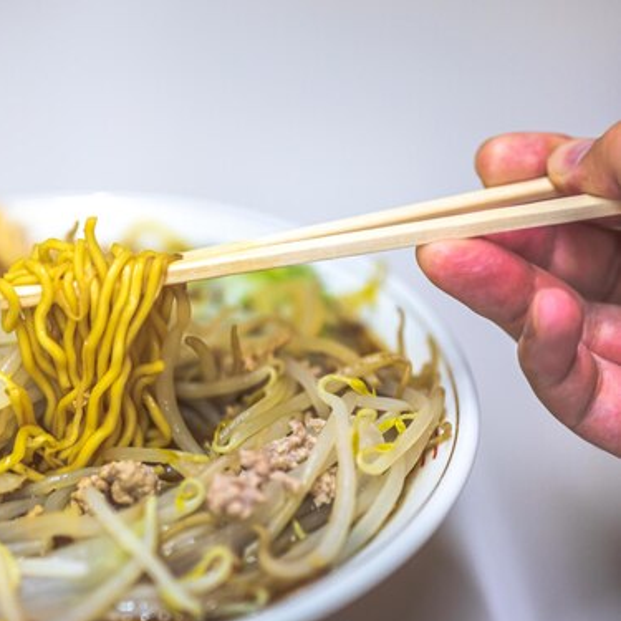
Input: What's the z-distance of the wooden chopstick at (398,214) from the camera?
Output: 14.1in
